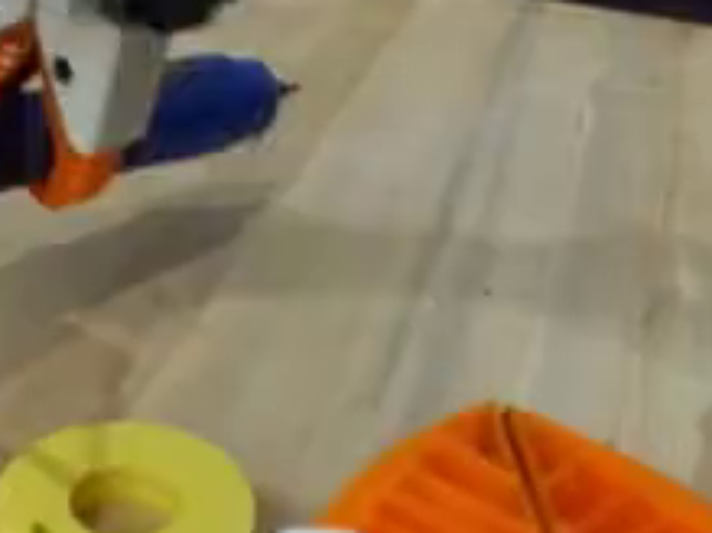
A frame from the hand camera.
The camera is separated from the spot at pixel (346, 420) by 469 millimeters.
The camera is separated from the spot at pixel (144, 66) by 435 millimeters.
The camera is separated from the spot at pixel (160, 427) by 422 millimeters.
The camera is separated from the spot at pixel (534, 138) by 738 millimeters.
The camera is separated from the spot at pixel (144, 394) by 466 millimeters.
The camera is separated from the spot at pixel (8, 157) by 460 millimeters.
